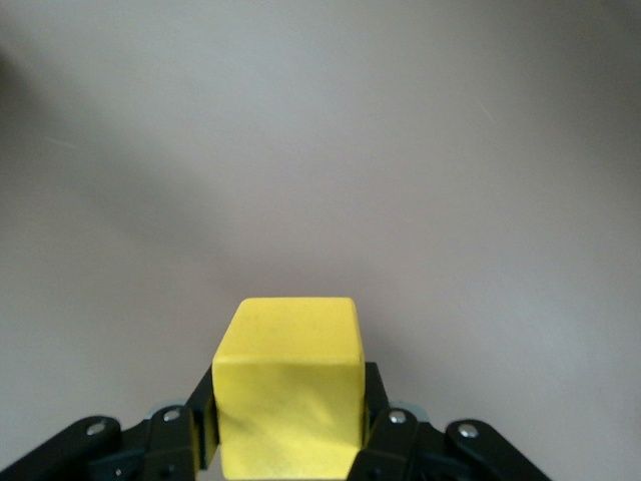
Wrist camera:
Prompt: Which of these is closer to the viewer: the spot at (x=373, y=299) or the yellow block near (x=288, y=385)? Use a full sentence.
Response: Of the yellow block near (x=288, y=385) and the spot at (x=373, y=299), the one nearer the lens is the yellow block near (x=288, y=385).

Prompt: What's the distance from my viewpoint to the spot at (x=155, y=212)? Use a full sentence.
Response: The z-distance from the camera to the spot at (x=155, y=212) is 31.8 cm.

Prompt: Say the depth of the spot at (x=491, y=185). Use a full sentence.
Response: The scene depth at the spot at (x=491, y=185) is 31.6 cm.

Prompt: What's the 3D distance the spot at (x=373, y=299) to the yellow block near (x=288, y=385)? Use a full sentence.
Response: distance from the spot at (x=373, y=299) to the yellow block near (x=288, y=385) is roughly 20.9 cm

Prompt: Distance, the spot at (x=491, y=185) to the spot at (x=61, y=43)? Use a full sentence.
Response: The actual distance between the spot at (x=491, y=185) and the spot at (x=61, y=43) is close to 36.1 cm.

